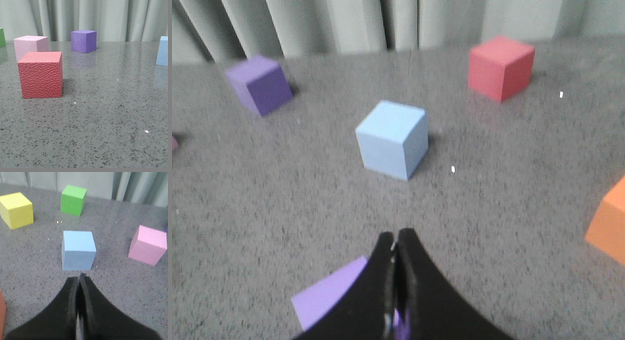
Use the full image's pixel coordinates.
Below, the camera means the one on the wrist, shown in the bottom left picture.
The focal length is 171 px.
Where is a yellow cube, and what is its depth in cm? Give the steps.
Pixel: (15, 210)
Endpoints: (12, 193), (20, 227)
Span in the image = √((20 - 12)² + (227 - 193)²) = 35 px
Physical span ≈ 8.3 cm
Depth = focal length × physical span / span in the image = 171 × 8.3 / 35 = 40.6 cm
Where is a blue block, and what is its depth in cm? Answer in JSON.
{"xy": [78, 250], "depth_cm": 31.7}
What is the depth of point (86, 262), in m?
0.34
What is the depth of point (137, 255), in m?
0.40
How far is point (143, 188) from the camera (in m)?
0.60
